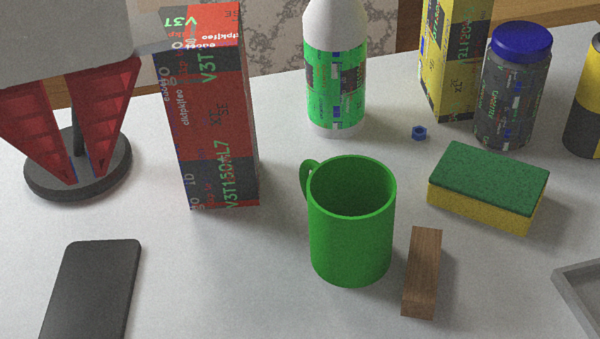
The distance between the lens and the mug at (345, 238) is 55.1 centimetres.
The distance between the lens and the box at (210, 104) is 58.3 centimetres.
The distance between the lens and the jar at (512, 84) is 65.0 centimetres.
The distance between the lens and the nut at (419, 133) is 74.6 centimetres.
